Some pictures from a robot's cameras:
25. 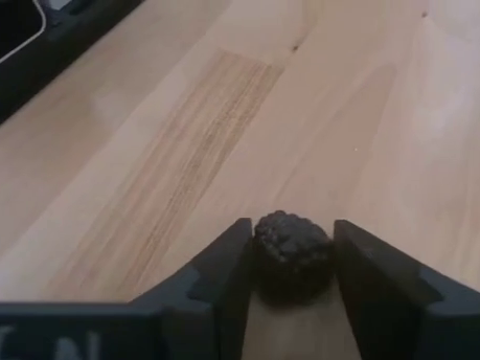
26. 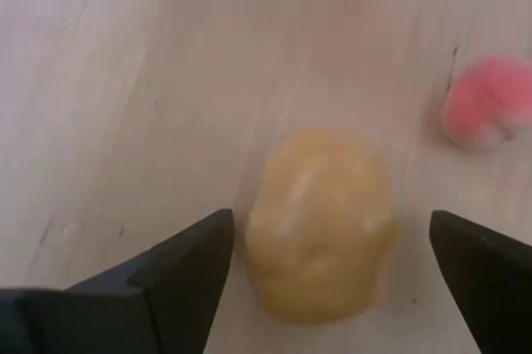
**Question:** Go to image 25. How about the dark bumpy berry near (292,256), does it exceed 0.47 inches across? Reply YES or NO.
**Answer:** YES

